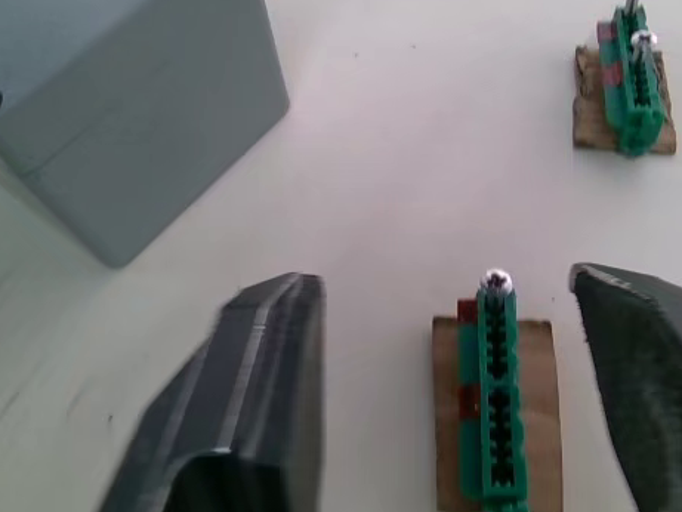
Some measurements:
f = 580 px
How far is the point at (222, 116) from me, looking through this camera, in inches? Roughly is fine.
~6 in.
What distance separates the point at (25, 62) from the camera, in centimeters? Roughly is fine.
~12 cm.
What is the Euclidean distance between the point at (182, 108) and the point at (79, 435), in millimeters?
~79 mm.
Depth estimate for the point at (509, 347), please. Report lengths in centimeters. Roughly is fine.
~11 cm.
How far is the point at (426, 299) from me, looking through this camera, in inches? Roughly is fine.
~5 in.
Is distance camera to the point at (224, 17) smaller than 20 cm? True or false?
True.
